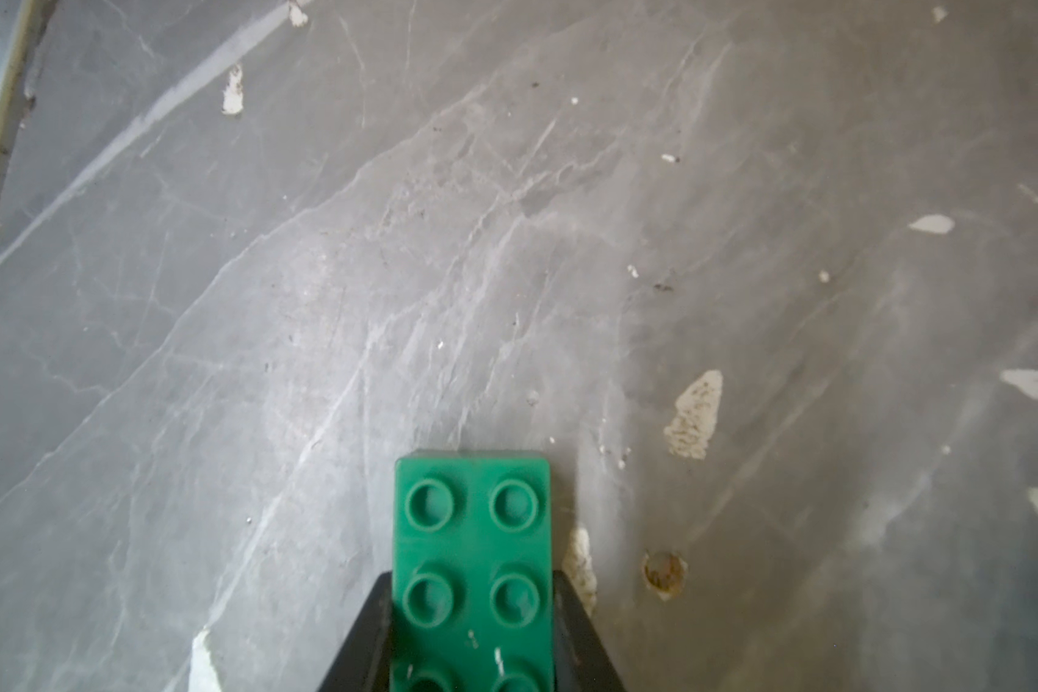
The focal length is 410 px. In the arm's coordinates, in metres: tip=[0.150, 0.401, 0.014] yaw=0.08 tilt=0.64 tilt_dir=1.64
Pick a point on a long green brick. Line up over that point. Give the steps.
Long green brick: at (470, 520)
Going straight down, the gripper lands at: (467, 597)
Gap right in the image: about 0.001 m
Gap up in the image: about 0.019 m
Image right, in the arm's axes = (cos(yaw), sin(yaw)) = (cos(0.08), sin(0.08)) = (0.997, 0.080)
Image up, in the arm's axes = (-sin(yaw), cos(yaw)) = (-0.080, 0.997)
Move = gap right * image right + gap up * image up = 0.001 * (0.997, 0.080) + 0.019 * (-0.080, 0.997) = (-0.001, 0.019) m
Goal = tip + move = (0.150, 0.401) + (-0.001, 0.019) = (0.149, 0.420) m
Distance to move = sqrt((-0.001)^2 + 0.019^2) = 0.019 m
Lined up before moving (within 0.02 m)? 0.019 < 0.02, so yes
